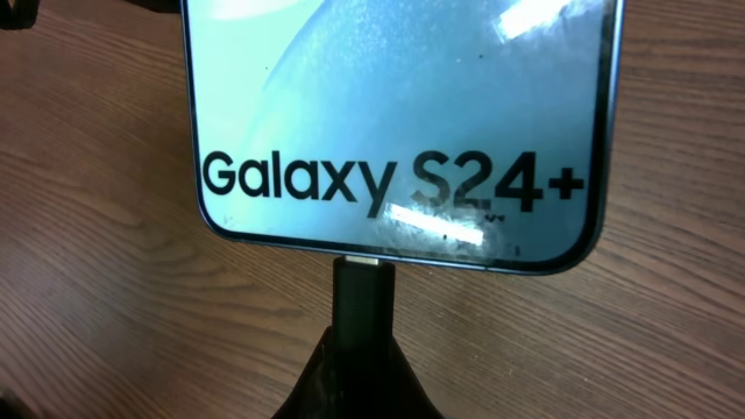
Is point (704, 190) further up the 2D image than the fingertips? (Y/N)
Y

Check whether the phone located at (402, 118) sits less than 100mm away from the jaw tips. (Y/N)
Y

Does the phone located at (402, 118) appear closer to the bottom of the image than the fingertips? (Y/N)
N

